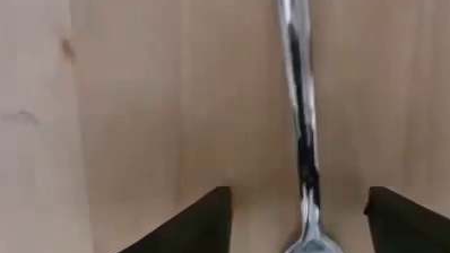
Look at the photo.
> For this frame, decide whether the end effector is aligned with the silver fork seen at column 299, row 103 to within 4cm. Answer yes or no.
yes
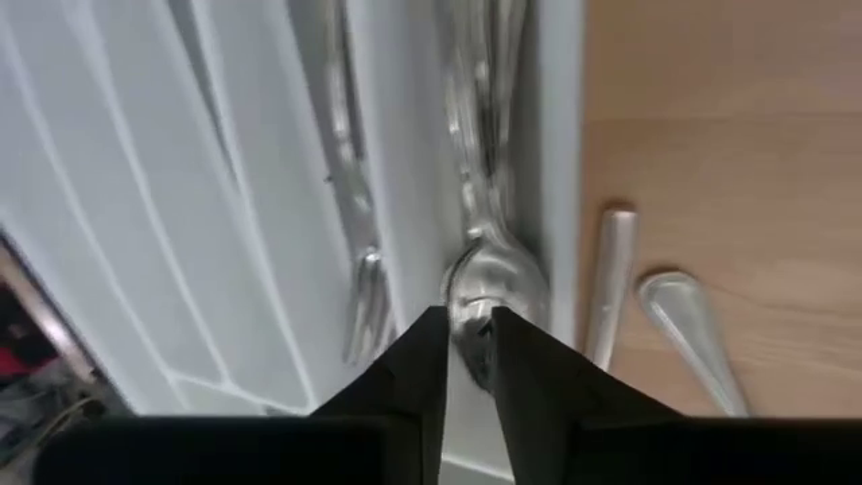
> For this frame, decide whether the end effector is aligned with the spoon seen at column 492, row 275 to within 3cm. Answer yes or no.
yes
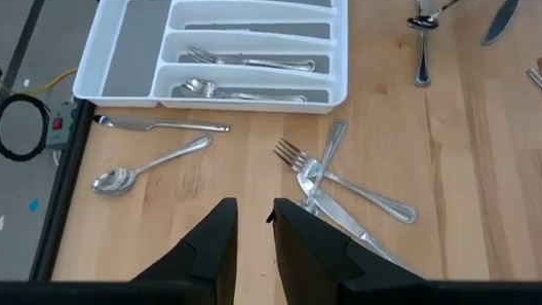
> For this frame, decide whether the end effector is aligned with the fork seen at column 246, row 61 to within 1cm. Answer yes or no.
no
